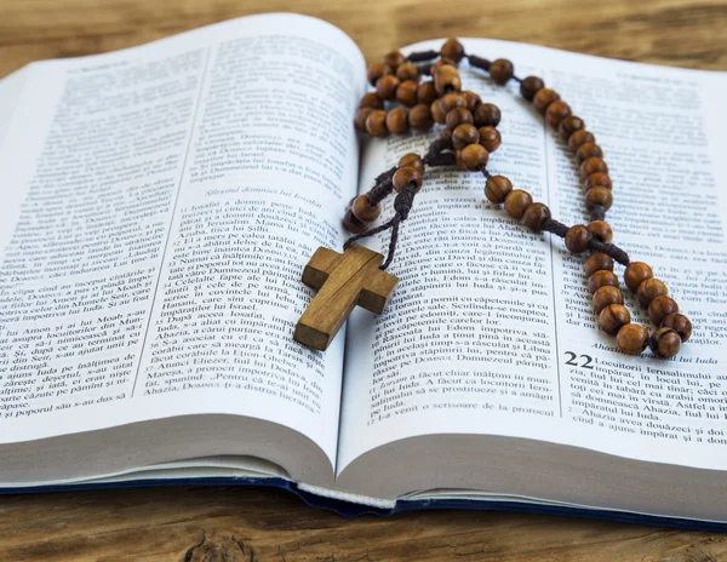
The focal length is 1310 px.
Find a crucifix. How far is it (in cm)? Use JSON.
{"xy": [341, 291], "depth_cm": 39.5}
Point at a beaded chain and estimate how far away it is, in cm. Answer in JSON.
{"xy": [498, 189], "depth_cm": 42.4}
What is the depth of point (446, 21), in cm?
53.1
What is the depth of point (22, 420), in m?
0.377
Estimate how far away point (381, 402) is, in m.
0.380
